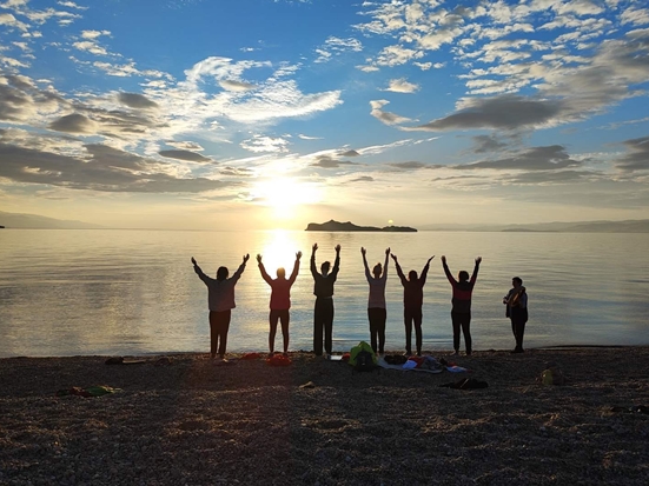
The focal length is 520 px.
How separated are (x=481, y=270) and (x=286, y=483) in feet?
143

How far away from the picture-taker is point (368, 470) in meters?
5.89

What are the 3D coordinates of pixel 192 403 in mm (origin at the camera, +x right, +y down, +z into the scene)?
(-2187, 2662, 8757)

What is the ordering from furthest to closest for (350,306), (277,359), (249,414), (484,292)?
(484,292) > (350,306) > (277,359) > (249,414)

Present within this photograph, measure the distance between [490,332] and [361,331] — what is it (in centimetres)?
491

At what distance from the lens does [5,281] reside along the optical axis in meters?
33.7

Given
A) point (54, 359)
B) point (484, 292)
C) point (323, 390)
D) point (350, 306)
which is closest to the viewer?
point (323, 390)

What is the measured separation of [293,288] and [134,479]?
28.5m

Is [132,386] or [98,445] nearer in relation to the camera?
[98,445]

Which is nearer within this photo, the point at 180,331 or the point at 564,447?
the point at 564,447

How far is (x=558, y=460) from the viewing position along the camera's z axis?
19.9ft

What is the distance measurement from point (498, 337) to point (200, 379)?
11.8 meters

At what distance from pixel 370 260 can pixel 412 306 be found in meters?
52.5

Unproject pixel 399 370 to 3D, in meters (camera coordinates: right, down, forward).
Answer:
(1.67, 2.82, 11.56)

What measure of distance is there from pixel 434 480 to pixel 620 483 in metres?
1.97

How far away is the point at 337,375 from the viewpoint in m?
11.2

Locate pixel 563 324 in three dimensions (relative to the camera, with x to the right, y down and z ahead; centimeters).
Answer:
(984, 335, 2133)

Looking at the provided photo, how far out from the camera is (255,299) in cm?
2863

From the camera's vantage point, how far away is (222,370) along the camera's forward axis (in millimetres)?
11823

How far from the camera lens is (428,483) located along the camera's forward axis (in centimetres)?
559

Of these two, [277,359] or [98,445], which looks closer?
[98,445]

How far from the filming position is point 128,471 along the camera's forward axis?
5897 millimetres

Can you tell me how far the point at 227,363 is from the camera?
40.9 ft
